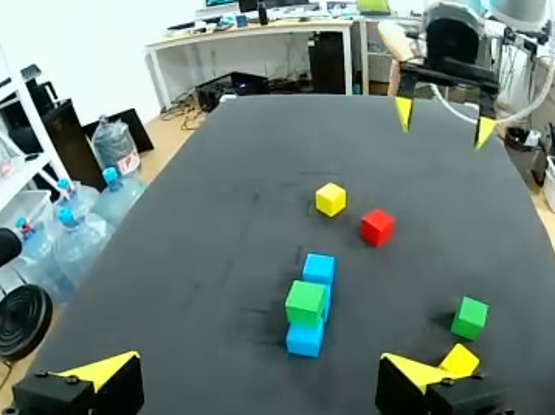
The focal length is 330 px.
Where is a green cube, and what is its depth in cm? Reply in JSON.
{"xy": [307, 298], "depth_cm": 29.1}
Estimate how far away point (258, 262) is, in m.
0.412
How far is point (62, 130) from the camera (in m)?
1.548
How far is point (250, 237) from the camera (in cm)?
44.6
